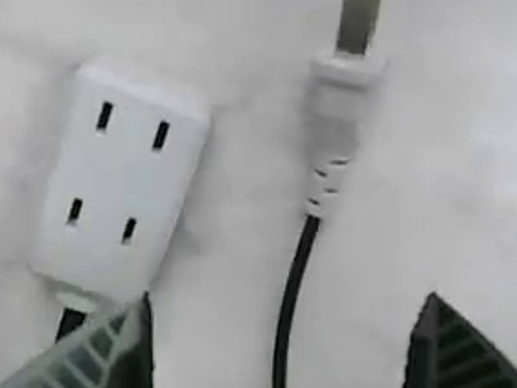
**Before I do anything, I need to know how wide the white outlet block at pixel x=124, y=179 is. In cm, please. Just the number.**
2.9

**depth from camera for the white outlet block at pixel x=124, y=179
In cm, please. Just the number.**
17.6

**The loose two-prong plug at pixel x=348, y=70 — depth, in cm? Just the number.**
18.4

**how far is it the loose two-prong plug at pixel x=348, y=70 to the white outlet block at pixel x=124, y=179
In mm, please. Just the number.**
55

